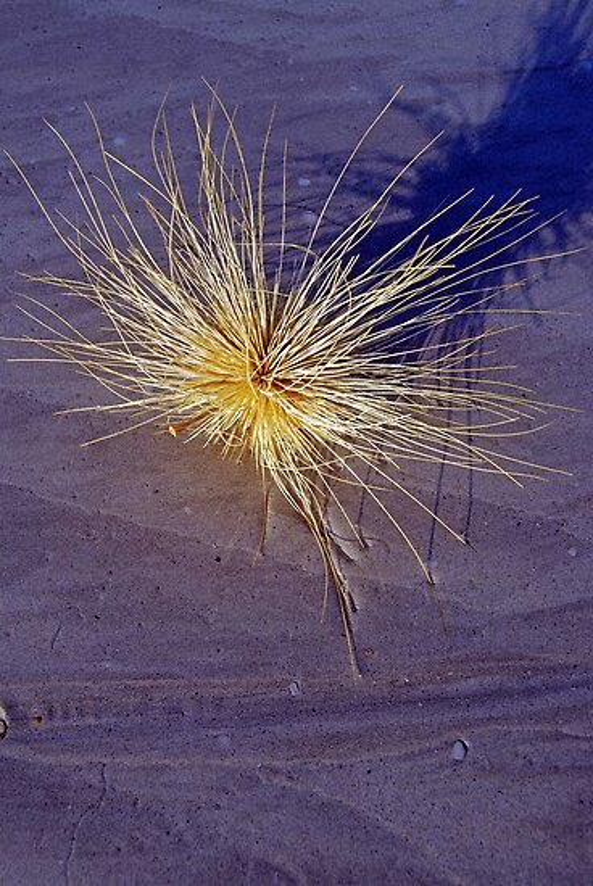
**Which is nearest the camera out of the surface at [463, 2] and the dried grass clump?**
The dried grass clump

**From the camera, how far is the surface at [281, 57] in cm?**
64.2 cm

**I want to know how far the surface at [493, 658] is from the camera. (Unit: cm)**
55.7 cm

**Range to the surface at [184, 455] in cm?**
57.4 cm

